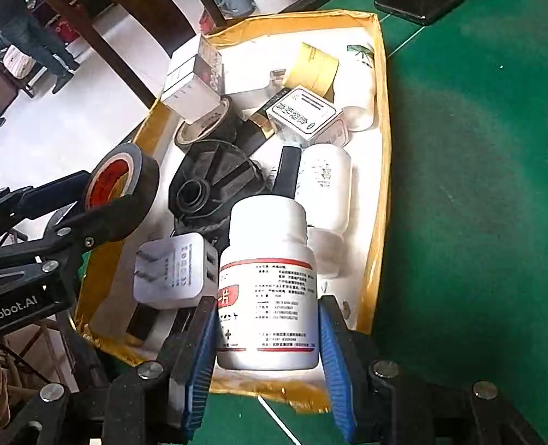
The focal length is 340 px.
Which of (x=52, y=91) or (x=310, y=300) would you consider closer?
(x=310, y=300)

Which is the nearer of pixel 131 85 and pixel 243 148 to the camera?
pixel 243 148

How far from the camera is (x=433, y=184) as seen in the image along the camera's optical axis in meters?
0.20

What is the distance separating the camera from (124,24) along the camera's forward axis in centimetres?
264.5

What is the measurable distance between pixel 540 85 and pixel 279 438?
33.5cm

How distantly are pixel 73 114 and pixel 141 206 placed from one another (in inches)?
99.52

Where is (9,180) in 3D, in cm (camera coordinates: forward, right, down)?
(209.7, -216.0, -33.4)

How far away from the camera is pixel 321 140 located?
21.4cm

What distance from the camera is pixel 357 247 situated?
200 millimetres

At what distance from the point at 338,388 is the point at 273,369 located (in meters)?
0.02

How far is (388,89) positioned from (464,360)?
212 millimetres

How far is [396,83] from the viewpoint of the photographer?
0.25 metres

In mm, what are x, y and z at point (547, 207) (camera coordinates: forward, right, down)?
(169, 183, -9)

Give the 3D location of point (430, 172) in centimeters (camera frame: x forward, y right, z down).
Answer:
(20.9, 10.7, -3.4)

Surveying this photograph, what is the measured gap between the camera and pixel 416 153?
0.22 meters

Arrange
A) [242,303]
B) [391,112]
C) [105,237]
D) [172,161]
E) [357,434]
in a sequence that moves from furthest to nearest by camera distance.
[172,161] > [391,112] > [105,237] > [242,303] > [357,434]

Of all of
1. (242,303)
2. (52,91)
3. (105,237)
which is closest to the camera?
(242,303)

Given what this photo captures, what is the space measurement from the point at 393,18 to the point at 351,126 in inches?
6.86

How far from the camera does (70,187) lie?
0.19 metres

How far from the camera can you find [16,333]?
46.46 inches

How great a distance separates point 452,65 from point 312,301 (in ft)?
0.84

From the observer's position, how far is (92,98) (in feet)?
6.90

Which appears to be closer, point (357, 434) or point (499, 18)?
point (357, 434)
